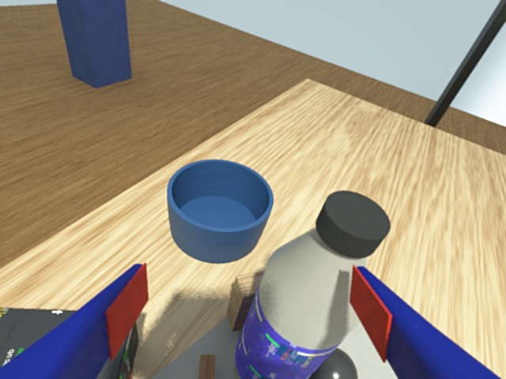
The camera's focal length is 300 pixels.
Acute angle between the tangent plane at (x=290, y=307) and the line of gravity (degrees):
24 degrees
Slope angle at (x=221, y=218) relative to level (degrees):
0 degrees
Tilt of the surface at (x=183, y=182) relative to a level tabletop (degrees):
88 degrees
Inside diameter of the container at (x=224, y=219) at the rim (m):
0.106 metres
